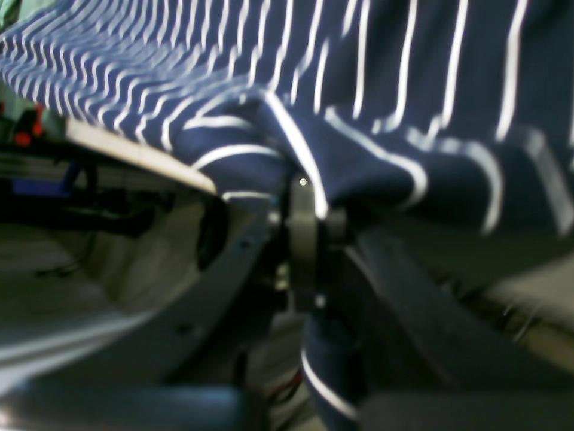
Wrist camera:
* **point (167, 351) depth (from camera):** 5.4 cm
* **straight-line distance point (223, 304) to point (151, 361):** 1.6 cm
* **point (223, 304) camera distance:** 6.5 cm
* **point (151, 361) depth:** 5.2 cm
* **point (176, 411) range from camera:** 3.7 cm
